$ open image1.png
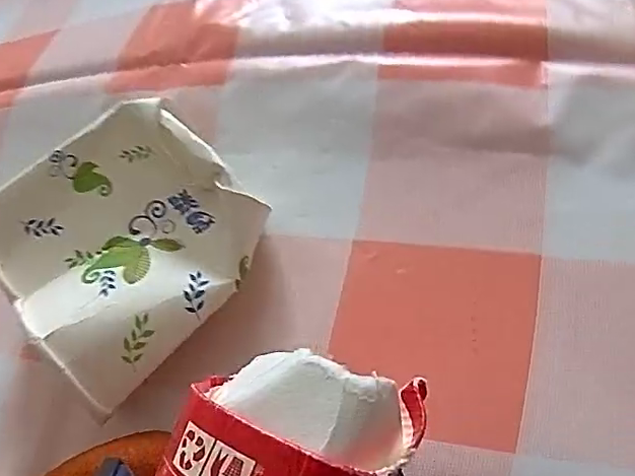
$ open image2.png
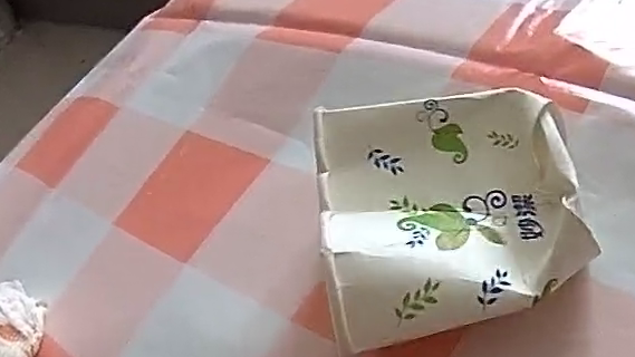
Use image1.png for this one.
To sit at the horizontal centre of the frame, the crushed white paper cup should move right.
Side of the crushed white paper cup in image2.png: right.
